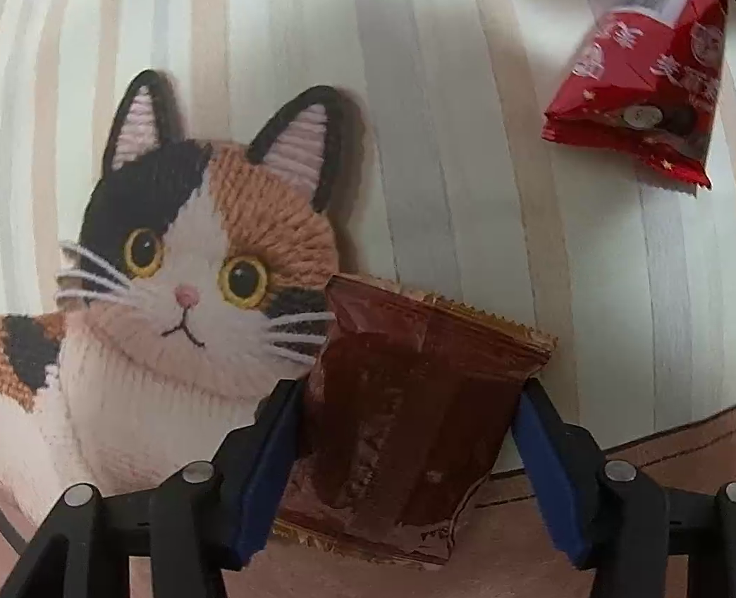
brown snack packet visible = yes
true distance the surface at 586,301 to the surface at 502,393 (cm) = 3.4
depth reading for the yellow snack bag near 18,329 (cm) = no yellow snack bag in this image
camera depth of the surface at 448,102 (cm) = 10.4
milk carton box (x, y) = no milk carton box in this image
